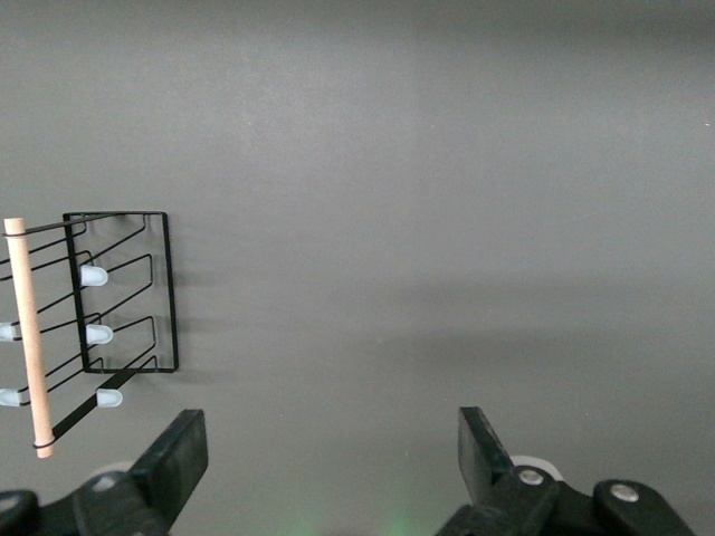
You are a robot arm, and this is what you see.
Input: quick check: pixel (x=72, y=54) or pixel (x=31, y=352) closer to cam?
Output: pixel (x=31, y=352)
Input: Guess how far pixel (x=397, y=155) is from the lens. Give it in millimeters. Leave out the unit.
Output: 550
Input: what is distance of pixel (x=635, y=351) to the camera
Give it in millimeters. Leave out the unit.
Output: 606
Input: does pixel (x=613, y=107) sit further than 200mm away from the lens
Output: Yes.
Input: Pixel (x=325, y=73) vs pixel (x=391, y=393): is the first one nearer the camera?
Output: Yes.
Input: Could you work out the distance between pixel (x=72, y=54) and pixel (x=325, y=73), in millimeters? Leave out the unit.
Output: 312
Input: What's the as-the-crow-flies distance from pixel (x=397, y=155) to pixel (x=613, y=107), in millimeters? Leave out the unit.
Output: 277
